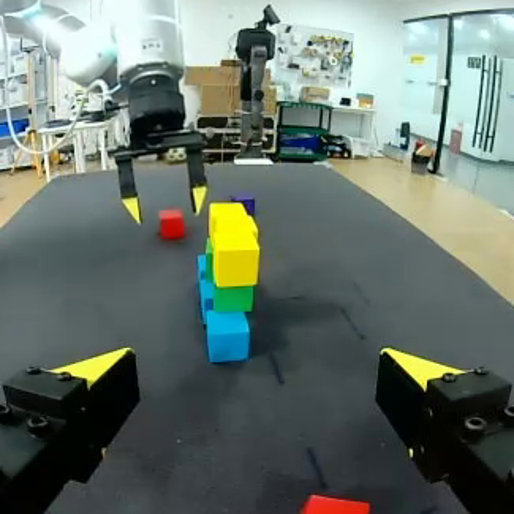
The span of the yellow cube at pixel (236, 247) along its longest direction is 0.048 m.
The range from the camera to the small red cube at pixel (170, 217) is 0.422 m.
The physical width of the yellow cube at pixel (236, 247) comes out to 0.030 m.
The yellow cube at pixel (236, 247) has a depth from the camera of 0.227 m.
